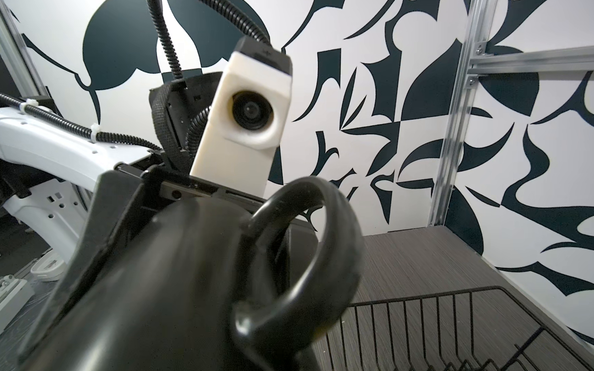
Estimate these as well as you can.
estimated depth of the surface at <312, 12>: 52.9 cm.
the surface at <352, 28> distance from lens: 55.4 cm.
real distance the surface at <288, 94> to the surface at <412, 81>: 63.1 cm.
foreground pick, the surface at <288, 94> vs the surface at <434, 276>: The surface at <288, 94>.
